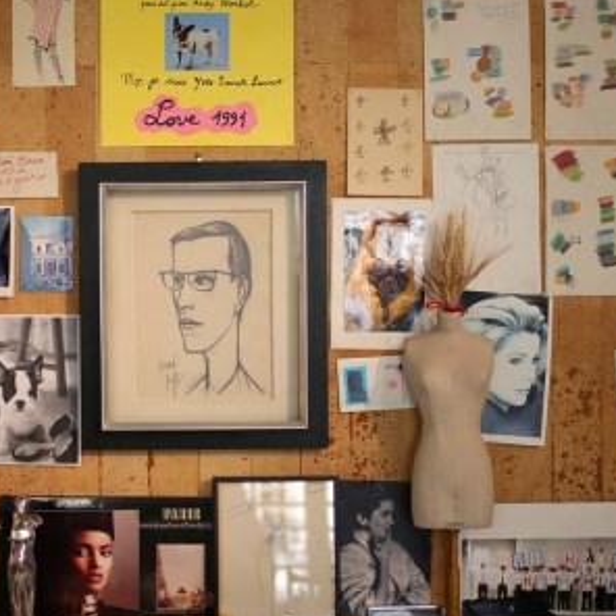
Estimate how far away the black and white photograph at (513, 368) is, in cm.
238.7
